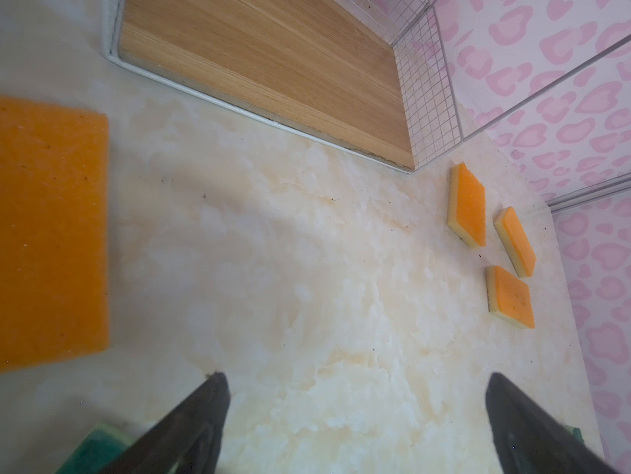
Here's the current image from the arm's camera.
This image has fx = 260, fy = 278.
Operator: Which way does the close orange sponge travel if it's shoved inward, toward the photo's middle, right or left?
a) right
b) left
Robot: a
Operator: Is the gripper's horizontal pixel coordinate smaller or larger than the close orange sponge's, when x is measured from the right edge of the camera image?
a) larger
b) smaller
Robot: b
